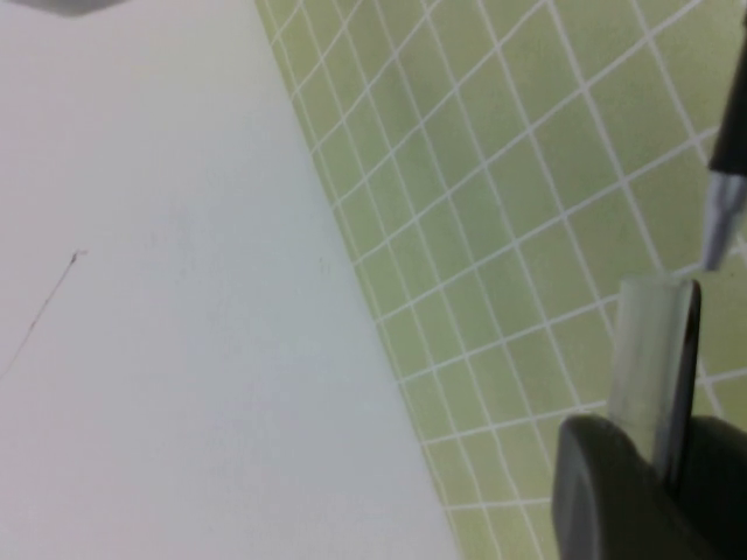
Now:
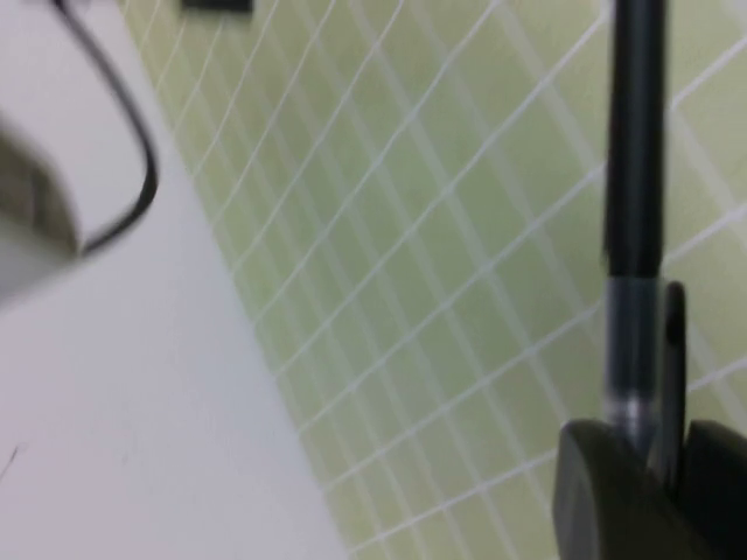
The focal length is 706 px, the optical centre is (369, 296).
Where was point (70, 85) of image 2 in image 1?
out of view
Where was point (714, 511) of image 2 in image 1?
on the gripper
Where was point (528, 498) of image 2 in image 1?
[604, 312]
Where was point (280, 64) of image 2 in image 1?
out of view
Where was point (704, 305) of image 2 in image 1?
out of view
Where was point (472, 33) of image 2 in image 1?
out of view
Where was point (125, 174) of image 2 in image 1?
out of view
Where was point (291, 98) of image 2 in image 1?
out of view
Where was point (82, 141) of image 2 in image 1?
out of view
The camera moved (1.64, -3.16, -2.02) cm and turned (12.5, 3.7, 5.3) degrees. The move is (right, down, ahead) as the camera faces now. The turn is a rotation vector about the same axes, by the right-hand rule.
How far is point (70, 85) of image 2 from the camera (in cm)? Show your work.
In image 1: out of view, so can't triangulate
Estimated depth ≈ 64.5 cm
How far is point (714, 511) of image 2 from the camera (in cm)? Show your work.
In image 1: it moves with the camera, so can't triangulate
Estimated depth ≈ 9.9 cm
